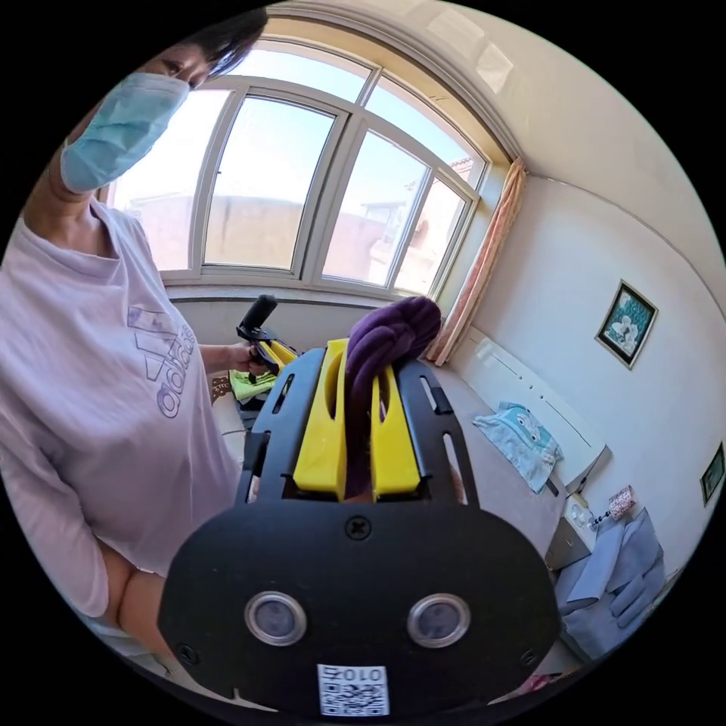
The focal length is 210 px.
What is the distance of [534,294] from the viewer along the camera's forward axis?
1.65 m

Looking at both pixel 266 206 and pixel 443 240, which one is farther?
pixel 443 240

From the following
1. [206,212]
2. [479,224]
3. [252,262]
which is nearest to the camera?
[206,212]

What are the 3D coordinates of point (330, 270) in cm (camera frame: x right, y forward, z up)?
(-25.7, 150.7, 75.7)

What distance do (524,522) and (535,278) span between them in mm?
2152

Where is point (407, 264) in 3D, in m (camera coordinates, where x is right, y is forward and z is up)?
(0.417, 1.859, 1.005)

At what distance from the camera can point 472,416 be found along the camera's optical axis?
176.7 centimetres

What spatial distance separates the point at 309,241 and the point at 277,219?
0.861ft

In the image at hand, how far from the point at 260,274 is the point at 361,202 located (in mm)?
890

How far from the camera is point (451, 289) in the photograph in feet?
7.14

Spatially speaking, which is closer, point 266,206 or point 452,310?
point 266,206

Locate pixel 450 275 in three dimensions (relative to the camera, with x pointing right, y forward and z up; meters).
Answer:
(0.986, 2.156, 1.066)

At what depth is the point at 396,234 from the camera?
1.57 metres

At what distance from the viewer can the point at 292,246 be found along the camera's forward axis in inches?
49.68

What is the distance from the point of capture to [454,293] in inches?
84.33

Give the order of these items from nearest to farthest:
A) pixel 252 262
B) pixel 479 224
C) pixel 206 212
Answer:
pixel 206 212 → pixel 252 262 → pixel 479 224

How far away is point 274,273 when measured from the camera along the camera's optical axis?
1.29 m

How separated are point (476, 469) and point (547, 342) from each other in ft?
4.75

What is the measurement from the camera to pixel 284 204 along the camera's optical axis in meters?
1.05

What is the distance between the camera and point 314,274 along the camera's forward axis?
141.4 centimetres

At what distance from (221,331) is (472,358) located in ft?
7.91

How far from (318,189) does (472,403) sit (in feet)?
7.29
